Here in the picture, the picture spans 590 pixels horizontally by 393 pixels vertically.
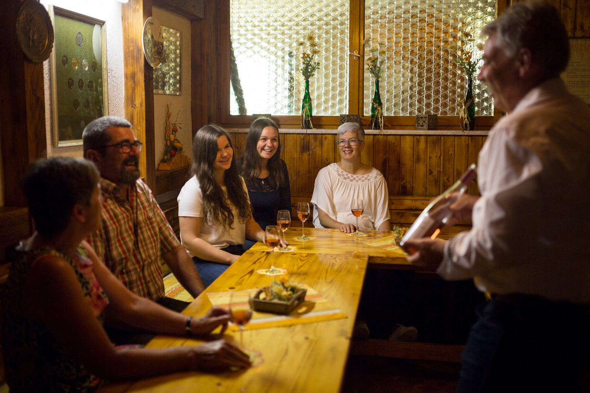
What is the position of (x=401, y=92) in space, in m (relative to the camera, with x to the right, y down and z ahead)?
(1.02, -1.00, 4.66)

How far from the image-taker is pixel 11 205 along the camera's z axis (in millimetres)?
2633

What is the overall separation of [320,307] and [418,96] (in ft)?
11.2

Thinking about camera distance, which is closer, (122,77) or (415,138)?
(122,77)

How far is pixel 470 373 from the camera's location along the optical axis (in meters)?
1.38

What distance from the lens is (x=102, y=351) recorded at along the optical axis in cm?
125

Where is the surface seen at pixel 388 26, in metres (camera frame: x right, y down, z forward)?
(0.88, -1.60, 4.59)

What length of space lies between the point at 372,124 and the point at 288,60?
41.5 inches

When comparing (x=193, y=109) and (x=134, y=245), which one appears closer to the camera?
(x=134, y=245)

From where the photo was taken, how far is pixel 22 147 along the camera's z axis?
2539 mm

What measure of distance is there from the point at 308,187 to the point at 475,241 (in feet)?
11.5

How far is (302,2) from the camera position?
15.5ft

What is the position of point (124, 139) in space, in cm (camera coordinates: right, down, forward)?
(-71, -24, 203)

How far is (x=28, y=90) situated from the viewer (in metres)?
2.51

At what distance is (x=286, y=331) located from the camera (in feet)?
4.94

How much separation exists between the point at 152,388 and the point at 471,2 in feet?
14.5

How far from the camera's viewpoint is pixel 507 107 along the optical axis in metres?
1.36

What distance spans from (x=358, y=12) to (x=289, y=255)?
2.99 metres

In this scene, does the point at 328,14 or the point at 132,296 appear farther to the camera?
the point at 328,14

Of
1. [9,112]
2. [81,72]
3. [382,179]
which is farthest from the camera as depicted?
[382,179]

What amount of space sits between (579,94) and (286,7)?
110 inches

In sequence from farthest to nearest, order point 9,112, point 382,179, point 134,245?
point 382,179
point 9,112
point 134,245

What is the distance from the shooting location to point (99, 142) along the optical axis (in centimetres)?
202
